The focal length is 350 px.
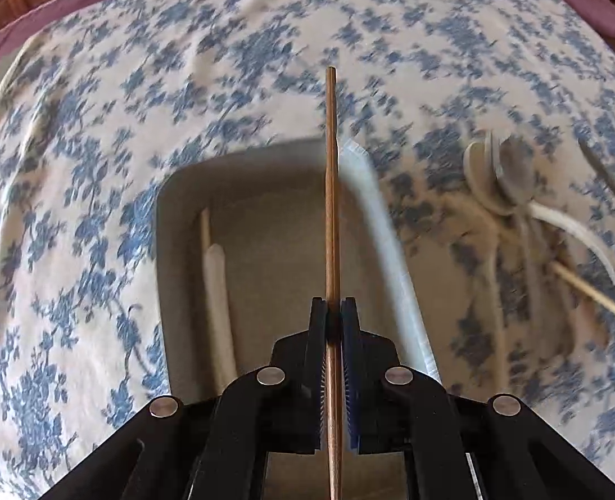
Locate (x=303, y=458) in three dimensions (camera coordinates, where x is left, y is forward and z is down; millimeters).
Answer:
(4, 179, 124)

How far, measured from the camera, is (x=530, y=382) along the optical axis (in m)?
0.184

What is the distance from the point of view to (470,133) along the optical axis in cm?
25.8

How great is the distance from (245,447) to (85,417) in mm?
208

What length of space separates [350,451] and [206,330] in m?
0.113

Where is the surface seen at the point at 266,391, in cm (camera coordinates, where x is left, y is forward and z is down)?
(1.0, 7.8, 3.4)

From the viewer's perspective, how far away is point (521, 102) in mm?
273

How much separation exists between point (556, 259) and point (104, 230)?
349 millimetres

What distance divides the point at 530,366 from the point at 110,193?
0.340 m

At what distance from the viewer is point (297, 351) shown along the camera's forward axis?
9.6cm

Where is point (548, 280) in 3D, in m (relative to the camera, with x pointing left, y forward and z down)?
(-0.175, 0.208, 0.026)

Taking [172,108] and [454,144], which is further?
[172,108]

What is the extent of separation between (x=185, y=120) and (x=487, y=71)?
302mm

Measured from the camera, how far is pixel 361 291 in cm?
21.4

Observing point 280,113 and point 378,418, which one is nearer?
point 378,418

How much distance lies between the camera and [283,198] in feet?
0.777

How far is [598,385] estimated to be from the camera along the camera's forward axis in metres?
0.175

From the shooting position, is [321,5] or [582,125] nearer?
[582,125]

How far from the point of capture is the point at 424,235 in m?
0.226

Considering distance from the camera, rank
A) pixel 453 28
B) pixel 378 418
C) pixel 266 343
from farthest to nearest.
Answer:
pixel 453 28
pixel 266 343
pixel 378 418

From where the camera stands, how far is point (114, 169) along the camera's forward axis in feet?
0.848

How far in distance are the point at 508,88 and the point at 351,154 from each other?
22.5 cm

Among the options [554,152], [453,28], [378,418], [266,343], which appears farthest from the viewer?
[453,28]
